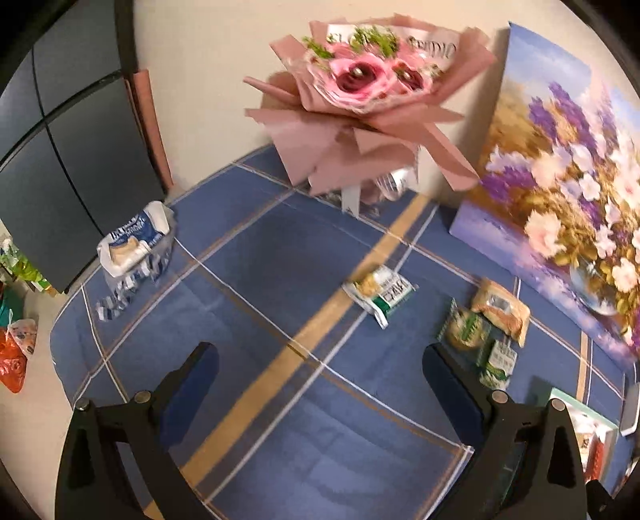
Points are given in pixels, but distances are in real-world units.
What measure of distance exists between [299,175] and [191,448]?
351 millimetres

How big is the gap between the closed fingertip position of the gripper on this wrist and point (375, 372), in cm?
14.9

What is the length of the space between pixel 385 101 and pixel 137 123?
1257mm

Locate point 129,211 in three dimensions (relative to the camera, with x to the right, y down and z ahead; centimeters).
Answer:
(-97.3, -32.2, 95.0)

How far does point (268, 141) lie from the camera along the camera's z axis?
24.05 inches

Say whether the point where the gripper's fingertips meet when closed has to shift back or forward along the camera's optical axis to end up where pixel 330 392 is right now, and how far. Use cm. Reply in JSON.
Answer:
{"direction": "forward", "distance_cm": 10.3}

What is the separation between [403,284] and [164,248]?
1.143 ft

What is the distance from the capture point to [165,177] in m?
1.176

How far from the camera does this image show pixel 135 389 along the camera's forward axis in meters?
0.216

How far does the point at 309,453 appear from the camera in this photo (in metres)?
0.194

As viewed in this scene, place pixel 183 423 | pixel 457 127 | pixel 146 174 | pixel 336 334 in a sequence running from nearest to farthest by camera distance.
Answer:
pixel 183 423 < pixel 336 334 < pixel 457 127 < pixel 146 174

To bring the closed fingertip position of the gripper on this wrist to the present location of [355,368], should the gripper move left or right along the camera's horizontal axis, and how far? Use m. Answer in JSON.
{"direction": "right", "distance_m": 0.039}

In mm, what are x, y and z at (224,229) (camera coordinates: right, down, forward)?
(-157, -74, 380)

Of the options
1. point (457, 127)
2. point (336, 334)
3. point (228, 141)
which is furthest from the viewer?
point (228, 141)

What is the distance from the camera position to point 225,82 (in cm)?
52.9

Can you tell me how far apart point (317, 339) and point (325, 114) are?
0.265 metres

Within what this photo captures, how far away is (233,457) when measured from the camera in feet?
0.610

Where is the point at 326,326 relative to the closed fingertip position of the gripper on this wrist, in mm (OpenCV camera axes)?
(8, 26, 150)

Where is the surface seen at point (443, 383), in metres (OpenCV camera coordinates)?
(0.051, 0.045, 0.084)

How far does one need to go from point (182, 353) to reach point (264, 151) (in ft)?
1.663

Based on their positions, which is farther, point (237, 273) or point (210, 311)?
point (237, 273)

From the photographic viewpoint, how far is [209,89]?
579mm

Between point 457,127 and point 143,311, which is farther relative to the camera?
point 457,127

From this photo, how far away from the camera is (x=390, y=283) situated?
28.5cm

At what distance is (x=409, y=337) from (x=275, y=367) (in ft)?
0.516

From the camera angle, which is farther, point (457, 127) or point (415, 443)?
point (457, 127)

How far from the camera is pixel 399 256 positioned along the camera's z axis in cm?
34.6
